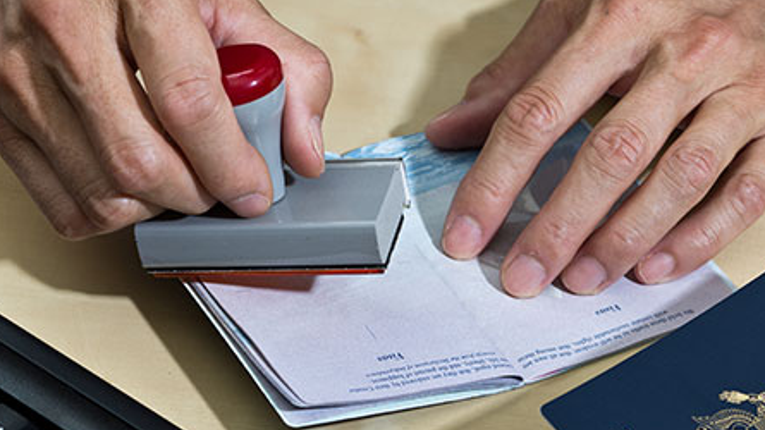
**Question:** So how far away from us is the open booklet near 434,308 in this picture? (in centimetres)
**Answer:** 65.9 centimeters

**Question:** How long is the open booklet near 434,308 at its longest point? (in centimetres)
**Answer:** 16.3 centimeters

